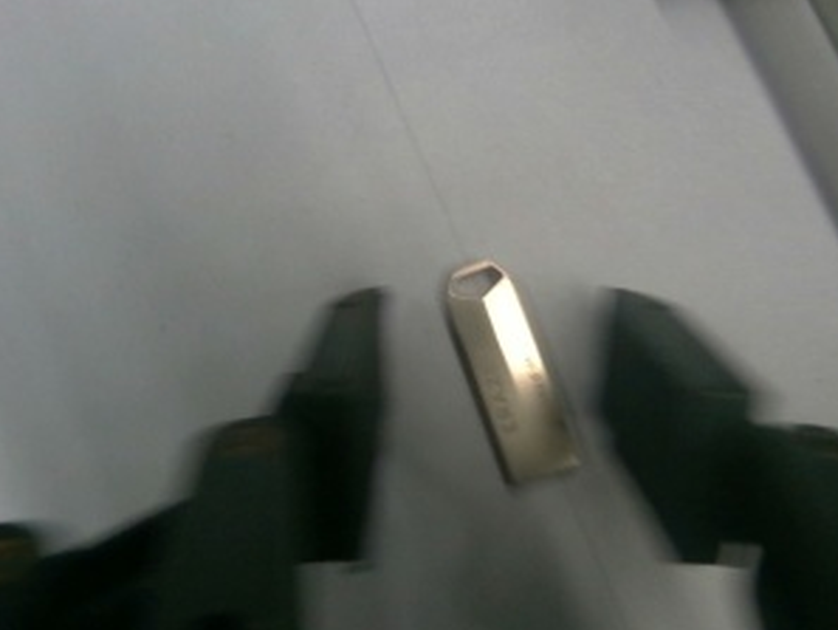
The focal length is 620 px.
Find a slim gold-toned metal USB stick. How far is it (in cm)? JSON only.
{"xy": [514, 368], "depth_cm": 10.8}
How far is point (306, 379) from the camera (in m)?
0.07
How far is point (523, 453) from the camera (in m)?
0.11
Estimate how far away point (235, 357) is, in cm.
11.1
